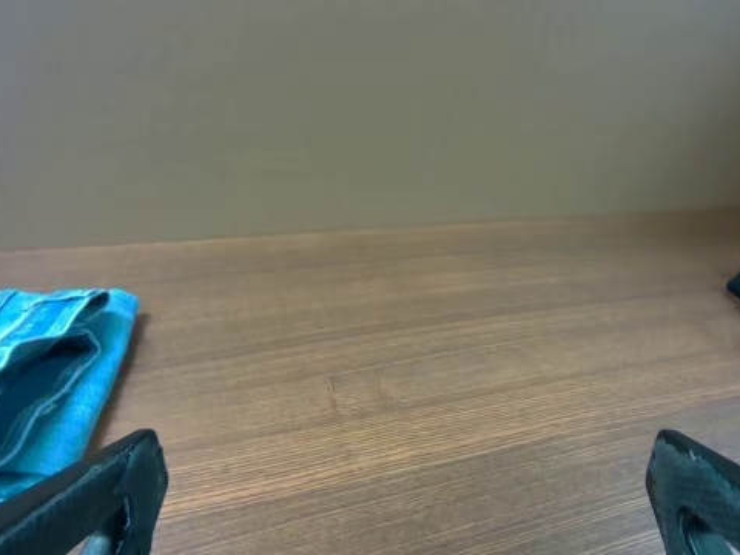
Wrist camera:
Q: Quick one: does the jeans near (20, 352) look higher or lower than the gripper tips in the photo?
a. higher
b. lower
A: a
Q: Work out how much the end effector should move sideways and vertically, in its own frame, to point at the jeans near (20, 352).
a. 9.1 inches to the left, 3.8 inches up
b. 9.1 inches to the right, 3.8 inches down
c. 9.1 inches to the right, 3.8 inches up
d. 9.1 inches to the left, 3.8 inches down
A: d
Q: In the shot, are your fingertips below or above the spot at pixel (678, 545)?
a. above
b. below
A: a
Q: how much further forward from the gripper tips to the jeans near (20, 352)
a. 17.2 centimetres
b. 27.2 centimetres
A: a
